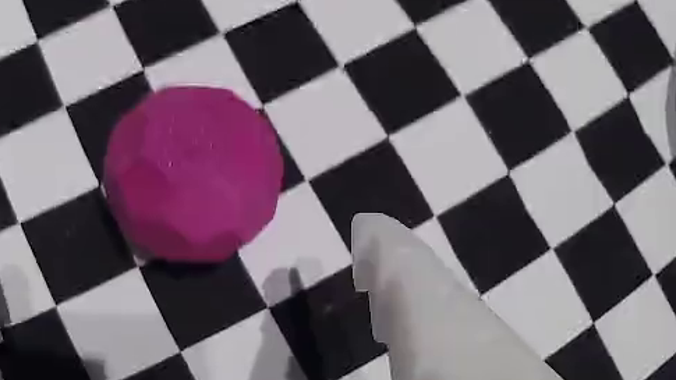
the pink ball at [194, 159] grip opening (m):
0.032
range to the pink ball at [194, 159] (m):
0.131
